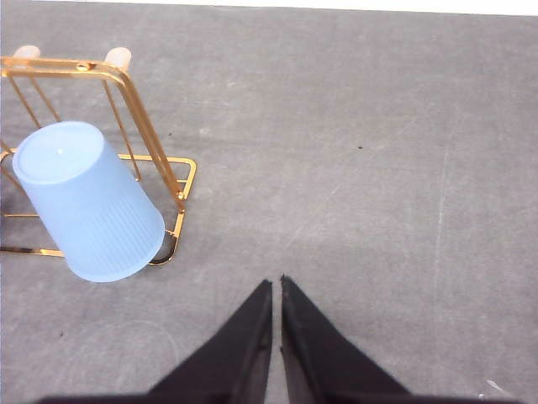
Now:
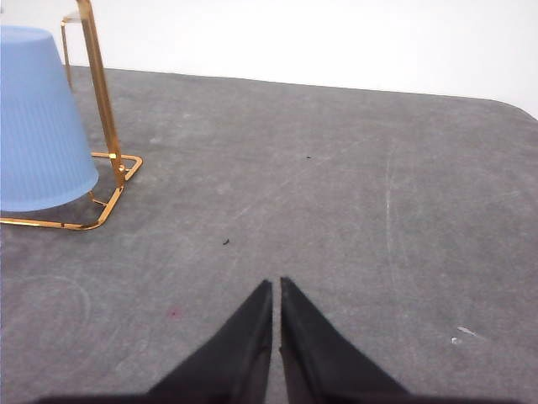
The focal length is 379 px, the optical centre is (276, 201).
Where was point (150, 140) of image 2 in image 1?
[200, 132]
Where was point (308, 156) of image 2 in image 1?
[360, 146]
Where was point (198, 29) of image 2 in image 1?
out of view
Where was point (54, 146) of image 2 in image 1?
[126, 233]
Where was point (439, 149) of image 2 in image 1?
[507, 123]
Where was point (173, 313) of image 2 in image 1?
hidden
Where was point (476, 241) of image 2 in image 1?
[524, 271]
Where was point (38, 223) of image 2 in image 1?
hidden
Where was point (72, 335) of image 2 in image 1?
hidden
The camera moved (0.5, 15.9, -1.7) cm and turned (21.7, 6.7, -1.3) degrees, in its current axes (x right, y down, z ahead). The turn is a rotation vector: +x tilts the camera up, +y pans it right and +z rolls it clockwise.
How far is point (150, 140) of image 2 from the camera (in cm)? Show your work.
Match in image 1: (200, 132)
Lens distortion: small
With the camera's turn undone = (200, 132) rotated by (-21.7, -6.7, 1.3) degrees = (152, 275)
Shift in y = 275 - 140 = 135 px
Pixels from centre = 275 - 201 = 74 px
Depth = (focal length × move down - pixels from centre × move ahead) / shift = (379 × 15.9 - 74 × (-1.7)) / 135 = (6026.1 - (-125.8)) / 135 = 6151.9 / 135 = 45.6 cm
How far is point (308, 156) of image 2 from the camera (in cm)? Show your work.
Match in image 1: (360, 146)
Lens distortion: small
With the camera's turn undone = (360, 146) rotated by (-21.7, -6.7, 1.3) degrees = (315, 293)
Shift in y = 293 - 156 = 137 px
Pixels from centre = 293 - 201 = 92 px
Depth = (focal length × move down - pixels from centre × move ahead) / shift = (379 × 15.9 - 92 × (-1.7)) / 137 = (6026.1 - (-156.4)) / 137 = 6182.5 / 137 = 45.1 cm
